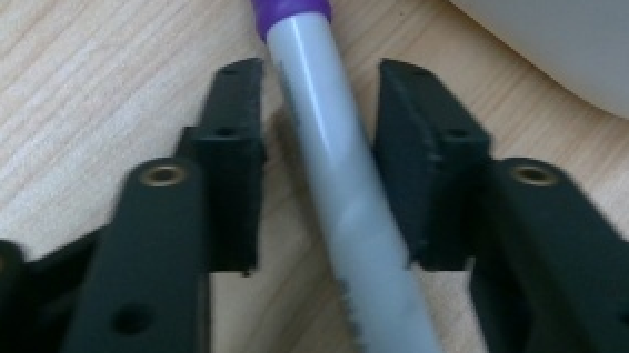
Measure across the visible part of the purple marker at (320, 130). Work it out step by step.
Physical size ≈ 1.2 cm
Endpoints: (299, 137), (358, 118)
Apparent size = √((358 - 299)² + (137 - 118)²) = 62 px
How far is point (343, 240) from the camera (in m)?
0.086
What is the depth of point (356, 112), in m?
0.094
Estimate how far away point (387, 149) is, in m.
0.090
